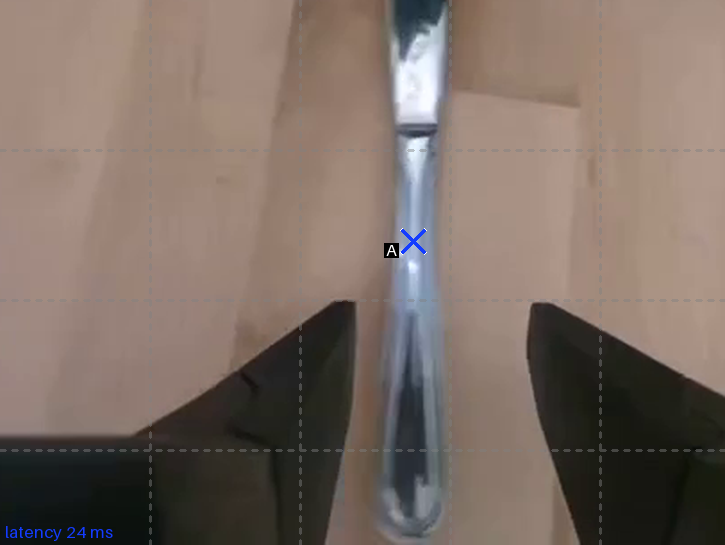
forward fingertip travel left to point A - 6 centimeters
